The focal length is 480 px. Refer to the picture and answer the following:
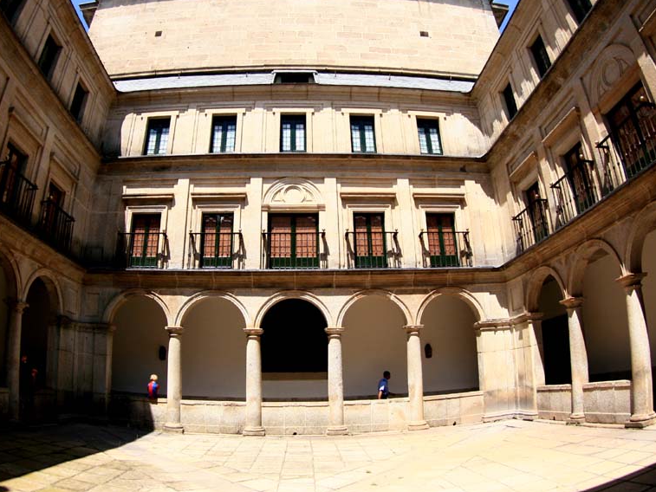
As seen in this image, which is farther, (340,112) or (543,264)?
(340,112)

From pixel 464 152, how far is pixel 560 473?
12.0 metres

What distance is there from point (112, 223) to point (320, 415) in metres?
9.09

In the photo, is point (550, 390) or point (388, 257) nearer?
point (550, 390)

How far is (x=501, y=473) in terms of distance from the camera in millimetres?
7897

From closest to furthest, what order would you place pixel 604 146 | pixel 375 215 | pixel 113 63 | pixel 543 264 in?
pixel 604 146
pixel 543 264
pixel 375 215
pixel 113 63

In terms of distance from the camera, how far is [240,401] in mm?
15279

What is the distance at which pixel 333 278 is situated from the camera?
48.8 ft

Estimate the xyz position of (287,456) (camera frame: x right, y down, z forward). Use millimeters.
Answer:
(-933, 4752, 10999)

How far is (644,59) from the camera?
9.88 meters

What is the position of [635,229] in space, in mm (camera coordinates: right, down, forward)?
(6176, -329, 9962)

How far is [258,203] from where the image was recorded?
15.8m

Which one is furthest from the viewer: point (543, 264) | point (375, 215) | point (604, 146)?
point (375, 215)

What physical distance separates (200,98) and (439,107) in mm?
8678

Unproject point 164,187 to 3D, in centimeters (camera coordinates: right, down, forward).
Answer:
(-552, -197, 1602)

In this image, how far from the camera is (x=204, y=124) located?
55.1 ft

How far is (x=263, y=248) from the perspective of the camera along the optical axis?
15.4 m

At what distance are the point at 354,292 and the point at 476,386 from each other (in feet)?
18.3

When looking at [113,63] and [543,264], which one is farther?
[113,63]

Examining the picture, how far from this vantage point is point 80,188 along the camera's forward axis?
49.5ft

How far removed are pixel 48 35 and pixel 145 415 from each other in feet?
36.1

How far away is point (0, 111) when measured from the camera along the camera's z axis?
36.7 feet

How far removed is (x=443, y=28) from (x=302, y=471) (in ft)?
62.1
